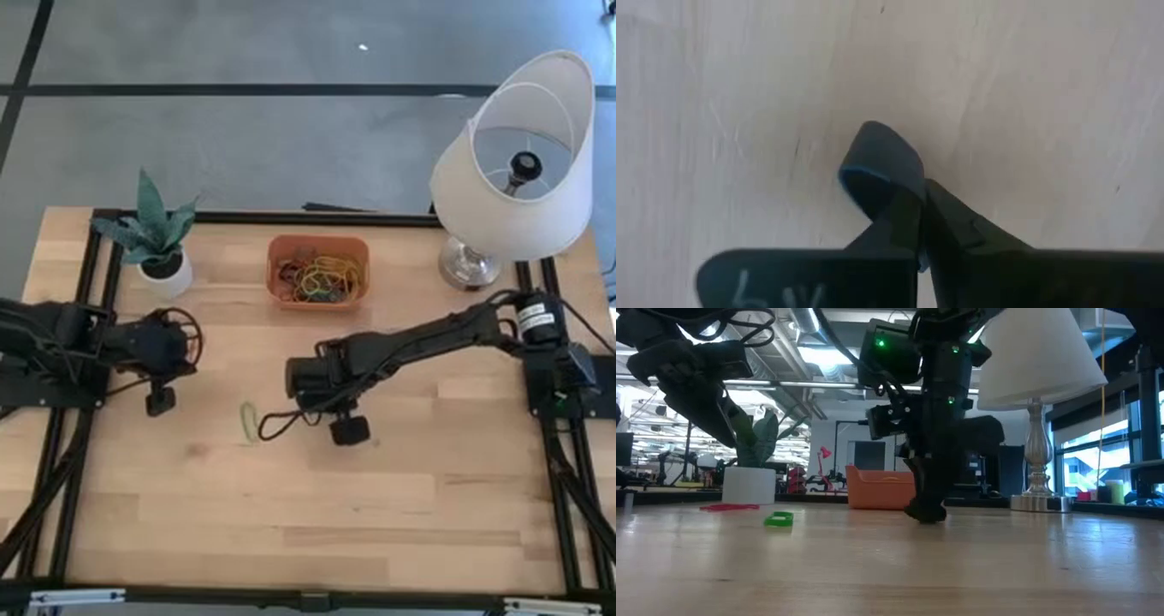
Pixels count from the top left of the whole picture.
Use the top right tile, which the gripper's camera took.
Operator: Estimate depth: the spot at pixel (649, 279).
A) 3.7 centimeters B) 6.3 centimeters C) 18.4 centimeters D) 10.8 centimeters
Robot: D
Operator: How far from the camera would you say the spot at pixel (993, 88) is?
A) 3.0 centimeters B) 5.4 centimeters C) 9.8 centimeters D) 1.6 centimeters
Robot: C
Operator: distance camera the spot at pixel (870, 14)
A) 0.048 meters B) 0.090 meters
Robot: B
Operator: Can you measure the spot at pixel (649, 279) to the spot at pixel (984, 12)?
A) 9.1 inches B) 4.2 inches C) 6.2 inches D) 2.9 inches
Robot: C
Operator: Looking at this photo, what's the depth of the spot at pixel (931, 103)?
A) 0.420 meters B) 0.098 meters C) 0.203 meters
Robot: B
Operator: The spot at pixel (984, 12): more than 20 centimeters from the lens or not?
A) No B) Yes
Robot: A
